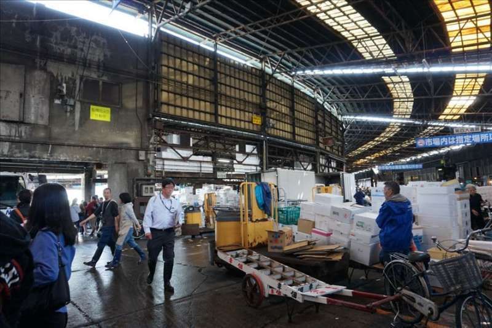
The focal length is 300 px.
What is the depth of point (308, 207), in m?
6.793
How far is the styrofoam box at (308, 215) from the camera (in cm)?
677.7
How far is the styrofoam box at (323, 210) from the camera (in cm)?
626.6
